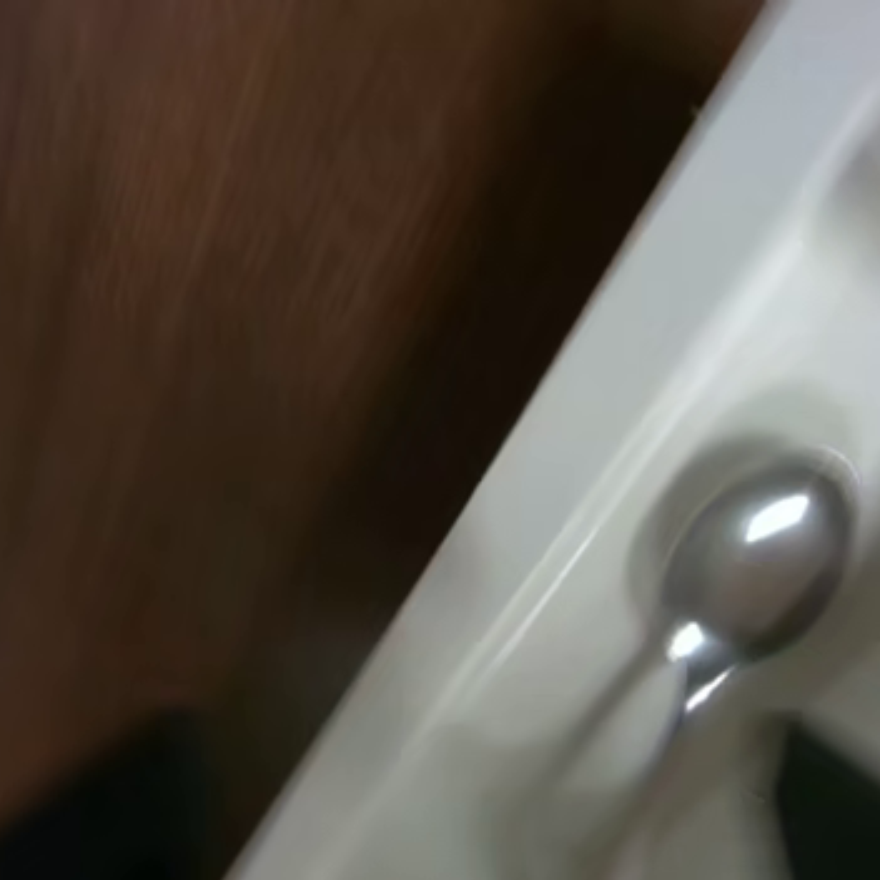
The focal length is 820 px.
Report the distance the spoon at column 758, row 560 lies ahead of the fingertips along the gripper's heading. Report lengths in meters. Something like 0.100 m.
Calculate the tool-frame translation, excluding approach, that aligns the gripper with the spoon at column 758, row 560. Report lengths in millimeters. Move 70 mm right and 38 mm down.
